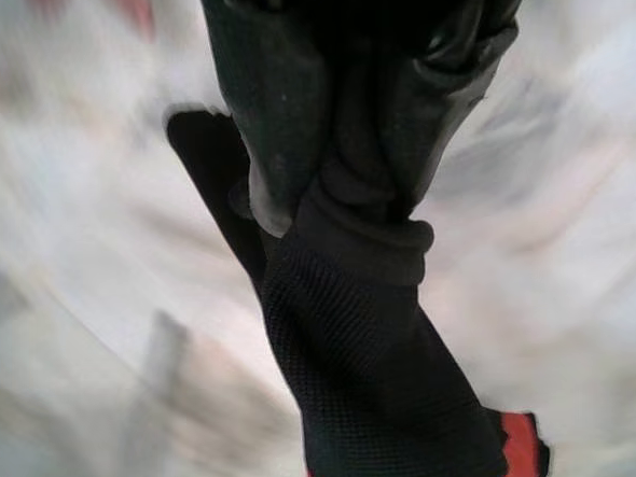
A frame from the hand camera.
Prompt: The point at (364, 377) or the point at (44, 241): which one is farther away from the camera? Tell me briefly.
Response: The more distant is the point at (44, 241).

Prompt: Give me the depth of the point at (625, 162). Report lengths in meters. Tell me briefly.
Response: It's roughly 0.635m from the lens.

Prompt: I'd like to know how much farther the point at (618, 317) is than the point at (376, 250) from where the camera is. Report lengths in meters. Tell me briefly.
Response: Roughly 0.700m farther from the camera.

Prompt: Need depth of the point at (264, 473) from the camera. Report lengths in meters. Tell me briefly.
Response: The camera is 0.973m from the point at (264, 473).

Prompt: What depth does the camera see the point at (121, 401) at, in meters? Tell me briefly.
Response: 0.946m or so.

